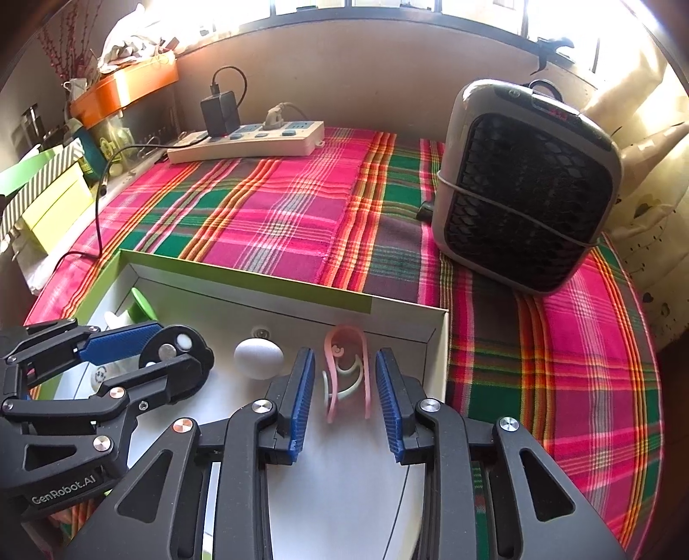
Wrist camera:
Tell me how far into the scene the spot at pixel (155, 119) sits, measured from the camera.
The camera is 0.359 m from the spot at pixel (155, 119).
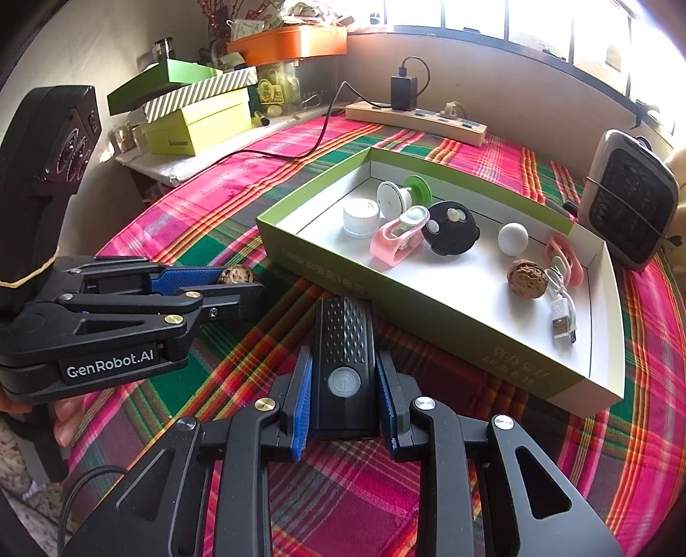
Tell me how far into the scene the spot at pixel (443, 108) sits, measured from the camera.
The camera is 0.436 m from the spot at pixel (443, 108).
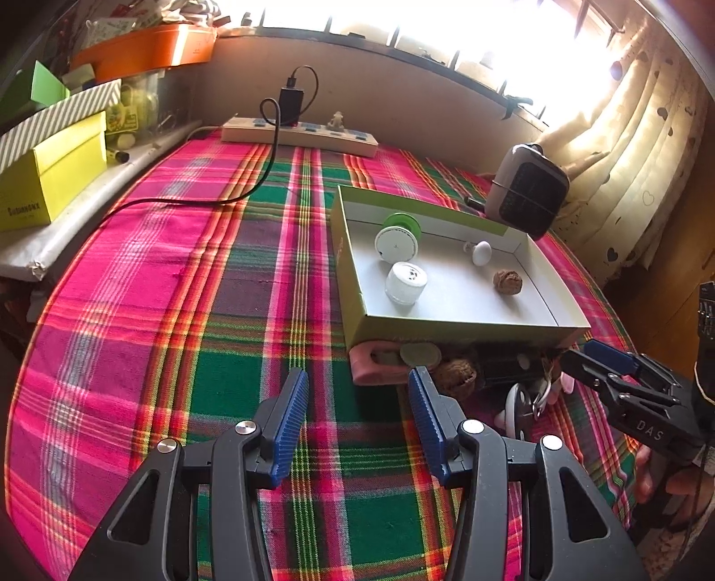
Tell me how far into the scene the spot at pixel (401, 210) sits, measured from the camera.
The camera is 0.245 m from the spot at pixel (401, 210).
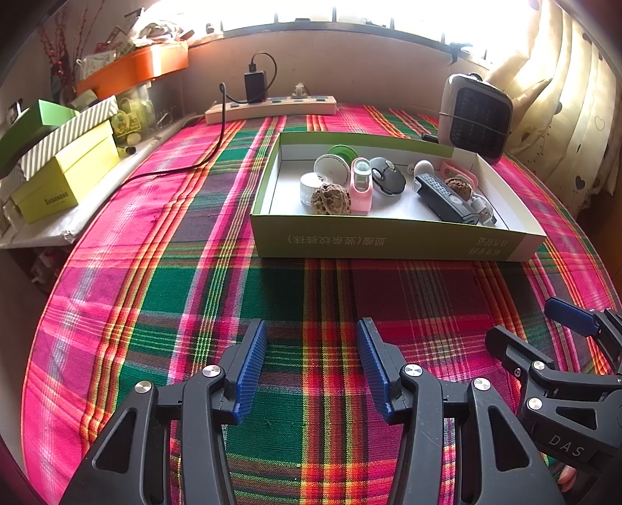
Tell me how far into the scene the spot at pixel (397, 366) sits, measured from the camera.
The camera is 0.080 m from the spot at pixel (397, 366).
